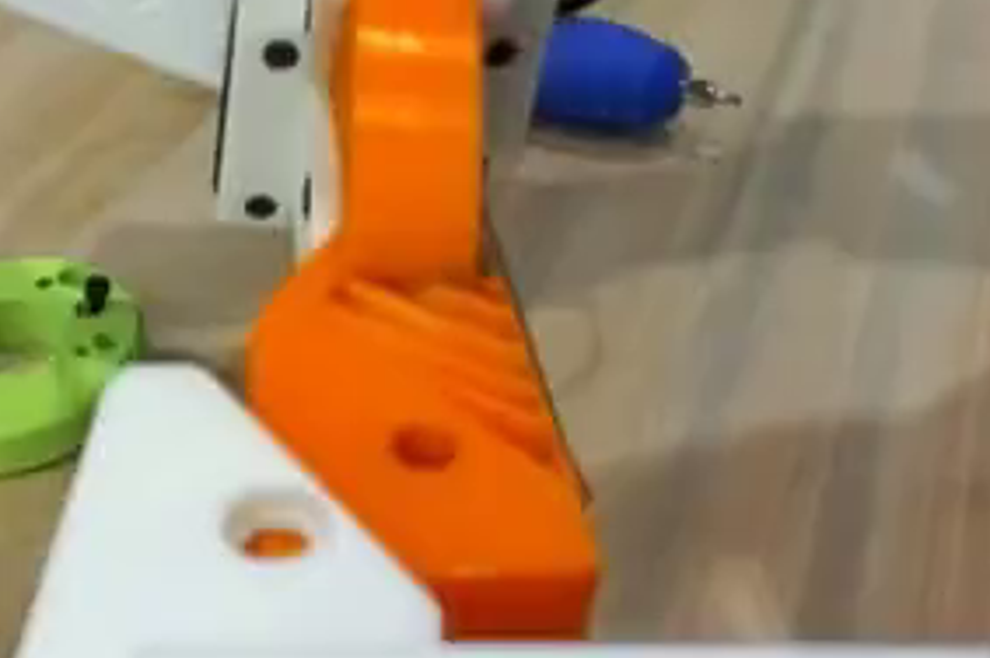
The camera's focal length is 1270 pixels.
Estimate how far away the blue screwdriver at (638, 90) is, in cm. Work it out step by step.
Actual size ≈ 4.2 cm
Opposite edges: (638, 29), (638, 131)
Size in pixels = 131 - 29 = 102 px
Distance from the camera = focal length × actual size / size in pixels = 1270 × 4.2 / 102 = 52.3 cm
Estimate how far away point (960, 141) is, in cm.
54.8
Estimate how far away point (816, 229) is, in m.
0.49
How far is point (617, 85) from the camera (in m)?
0.52
